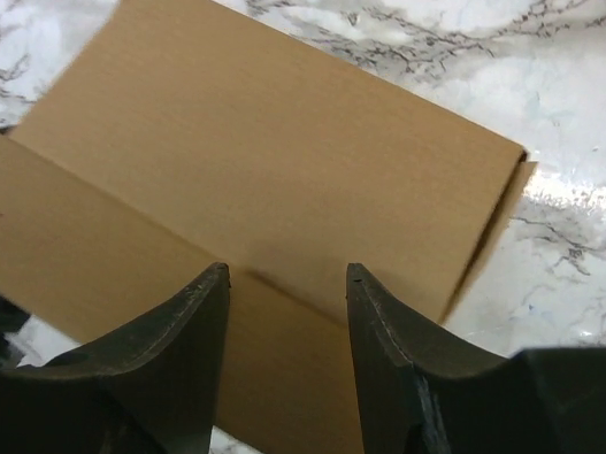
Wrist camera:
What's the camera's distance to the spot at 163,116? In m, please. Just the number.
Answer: 0.172
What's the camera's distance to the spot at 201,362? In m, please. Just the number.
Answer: 0.110
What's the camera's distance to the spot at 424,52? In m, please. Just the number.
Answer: 0.223
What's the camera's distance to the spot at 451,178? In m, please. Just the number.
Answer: 0.168
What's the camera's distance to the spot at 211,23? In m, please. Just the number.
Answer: 0.186
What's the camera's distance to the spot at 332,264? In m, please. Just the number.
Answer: 0.160
